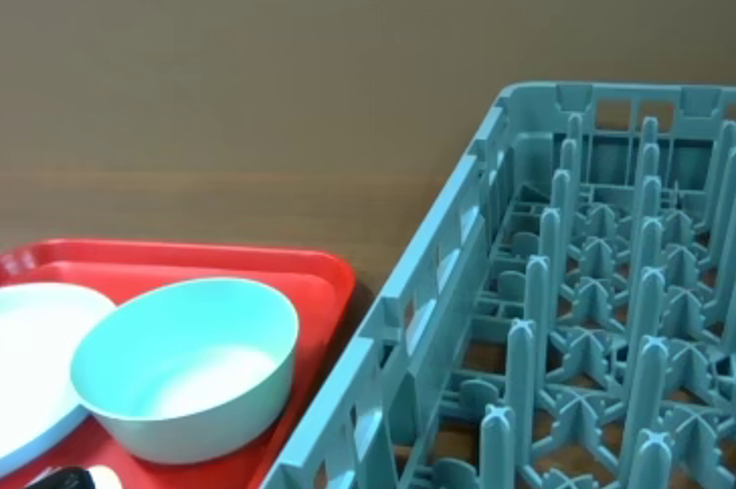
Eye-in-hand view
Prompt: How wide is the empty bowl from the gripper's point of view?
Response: 11.4 cm

